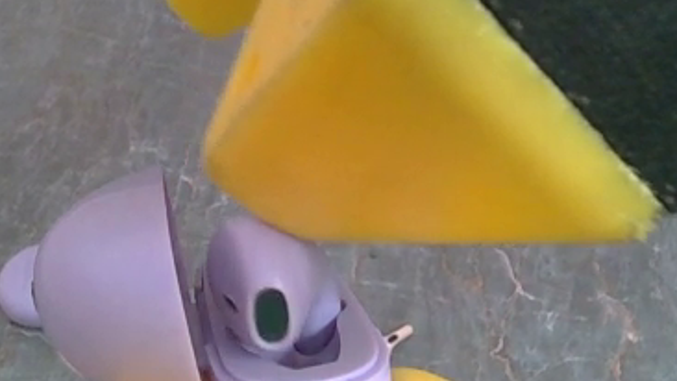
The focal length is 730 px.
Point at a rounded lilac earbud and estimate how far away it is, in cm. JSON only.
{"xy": [272, 283], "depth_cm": 7.5}
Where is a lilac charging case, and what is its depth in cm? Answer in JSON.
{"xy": [119, 309], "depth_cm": 7.2}
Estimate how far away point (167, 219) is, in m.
0.074
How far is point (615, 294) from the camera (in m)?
0.432
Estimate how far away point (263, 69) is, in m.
0.062
